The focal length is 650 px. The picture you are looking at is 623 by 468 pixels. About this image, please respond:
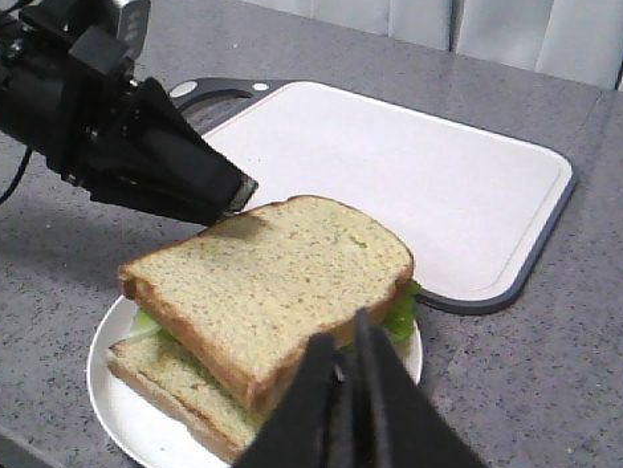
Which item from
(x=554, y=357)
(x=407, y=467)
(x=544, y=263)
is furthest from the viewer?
(x=544, y=263)

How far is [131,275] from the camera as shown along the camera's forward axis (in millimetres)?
355

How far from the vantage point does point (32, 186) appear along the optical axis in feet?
1.73

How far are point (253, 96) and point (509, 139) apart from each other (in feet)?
0.83

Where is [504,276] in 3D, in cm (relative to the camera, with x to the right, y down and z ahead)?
(13.1, 2.9, 44.1)

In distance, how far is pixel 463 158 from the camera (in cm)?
56.7

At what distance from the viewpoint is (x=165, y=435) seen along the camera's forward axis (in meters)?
0.34

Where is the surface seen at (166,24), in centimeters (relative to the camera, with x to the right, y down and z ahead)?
(-18.3, -26.4, 82.2)

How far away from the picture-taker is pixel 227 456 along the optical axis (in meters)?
0.33

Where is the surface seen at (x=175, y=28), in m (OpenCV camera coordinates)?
(-0.170, -0.257, 0.815)

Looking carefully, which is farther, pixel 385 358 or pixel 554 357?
pixel 554 357

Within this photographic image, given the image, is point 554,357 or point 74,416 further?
point 554,357

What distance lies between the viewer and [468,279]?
1.442ft

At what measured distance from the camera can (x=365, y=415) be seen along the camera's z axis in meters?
0.09

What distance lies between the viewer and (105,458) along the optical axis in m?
0.34

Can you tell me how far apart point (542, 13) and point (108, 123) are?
1.839ft

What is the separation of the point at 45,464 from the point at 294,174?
28.6 centimetres

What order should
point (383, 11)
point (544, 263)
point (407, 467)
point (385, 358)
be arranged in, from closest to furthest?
point (407, 467) → point (385, 358) → point (544, 263) → point (383, 11)

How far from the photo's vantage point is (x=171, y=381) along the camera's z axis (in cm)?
34.9

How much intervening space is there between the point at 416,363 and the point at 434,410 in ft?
0.93

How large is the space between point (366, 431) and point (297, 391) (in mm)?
11

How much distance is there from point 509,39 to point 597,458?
53.8 centimetres

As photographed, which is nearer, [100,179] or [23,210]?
[100,179]
